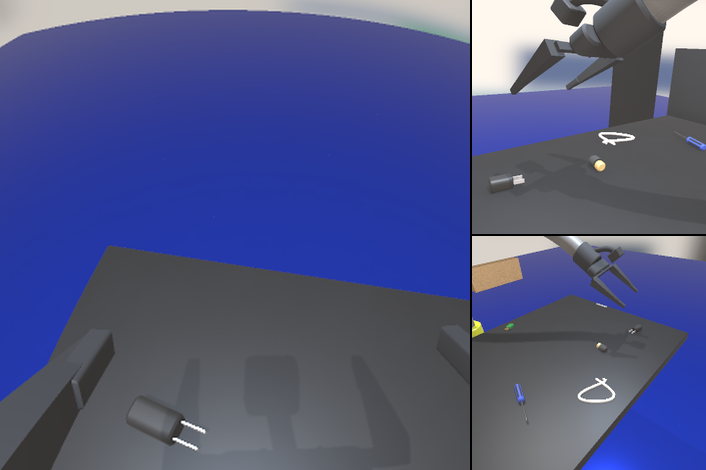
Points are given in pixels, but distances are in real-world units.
Length of the straight line joining the point at <303, 148> and the point at <109, 207>? Reply in plain English. Answer: Around 0.92 metres.
How far back from the lens is the point at <303, 148>? Reply in plain English. Answer: Around 1.69 metres.
Looking at this photo, is the point at <47, 337> or the point at <24, 249> farther from where the picture was taken? Reply in plain English. Answer: the point at <24, 249>
